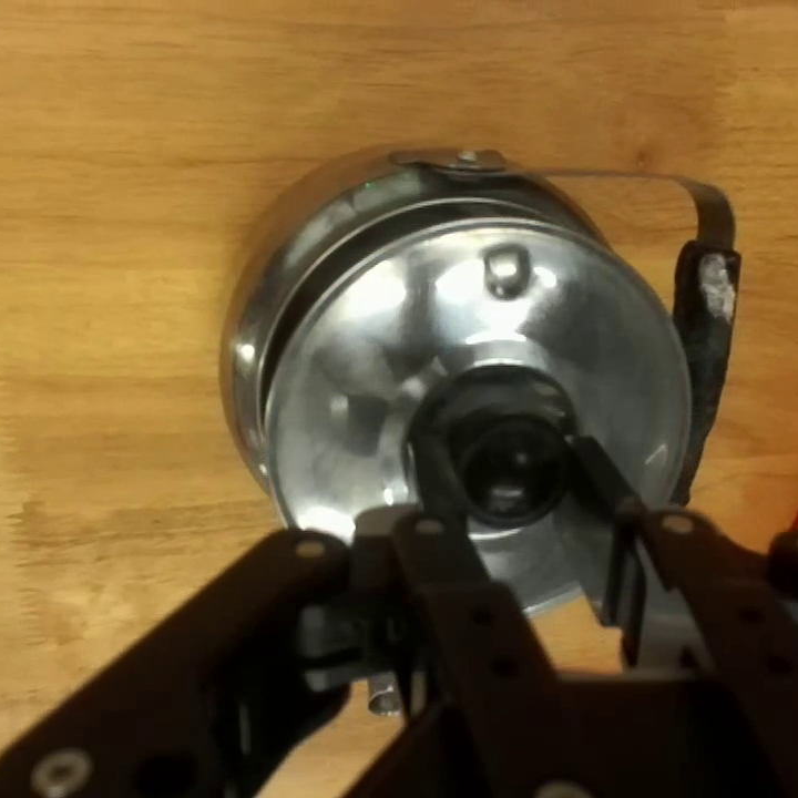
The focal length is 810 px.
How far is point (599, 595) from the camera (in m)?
0.15
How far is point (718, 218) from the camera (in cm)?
20.4
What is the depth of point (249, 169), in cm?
24.4
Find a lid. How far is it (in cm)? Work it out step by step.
Location: (487, 292)
Endpoints: (269, 393), (681, 348)
Apparent span = √((681 − 269)² + (393 − 348)²) = 414 px
Physical span ≈ 9.2 cm
Depth = focal length × physical span ÷ apparent span = 810 × 9.2 ÷ 414 = 18.0 cm
